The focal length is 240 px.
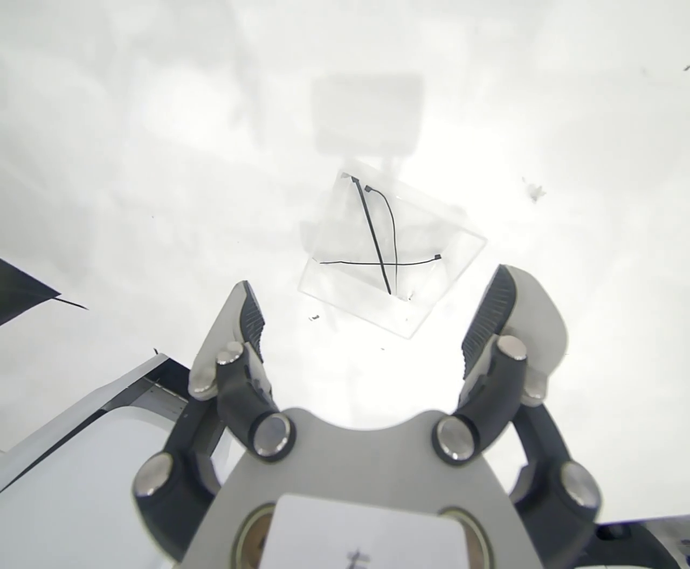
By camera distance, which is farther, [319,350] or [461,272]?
[319,350]

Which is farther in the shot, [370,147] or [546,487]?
[370,147]

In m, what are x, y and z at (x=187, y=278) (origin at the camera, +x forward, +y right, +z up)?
(0.238, -0.177, -0.012)

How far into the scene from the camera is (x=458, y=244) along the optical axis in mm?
180

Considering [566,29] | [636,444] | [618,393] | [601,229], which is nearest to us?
[566,29]

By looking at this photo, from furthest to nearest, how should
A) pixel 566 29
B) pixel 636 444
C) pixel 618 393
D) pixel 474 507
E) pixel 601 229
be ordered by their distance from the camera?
1. pixel 636 444
2. pixel 618 393
3. pixel 601 229
4. pixel 566 29
5. pixel 474 507

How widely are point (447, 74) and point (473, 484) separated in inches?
6.97

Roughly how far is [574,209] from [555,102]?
0.066 metres

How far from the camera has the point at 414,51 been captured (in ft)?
0.434

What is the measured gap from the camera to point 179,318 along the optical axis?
0.887 feet

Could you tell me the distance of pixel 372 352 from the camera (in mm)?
248

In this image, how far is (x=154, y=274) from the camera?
243 millimetres

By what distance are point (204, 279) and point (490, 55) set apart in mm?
279

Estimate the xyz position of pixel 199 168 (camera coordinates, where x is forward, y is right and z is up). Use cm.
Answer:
(18.3, -12.6, 7.4)

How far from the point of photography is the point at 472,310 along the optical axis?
205 mm

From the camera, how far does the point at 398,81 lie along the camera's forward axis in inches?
5.49

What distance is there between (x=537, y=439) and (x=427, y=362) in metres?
0.181

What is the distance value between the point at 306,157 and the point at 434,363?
21.9 centimetres

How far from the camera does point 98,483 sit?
0.272 m

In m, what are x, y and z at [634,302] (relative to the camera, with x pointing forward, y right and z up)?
(0.179, 0.200, -0.027)

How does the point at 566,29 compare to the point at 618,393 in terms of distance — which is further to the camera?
the point at 618,393

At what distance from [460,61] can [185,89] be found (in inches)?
6.81

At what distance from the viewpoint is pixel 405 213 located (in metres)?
0.175
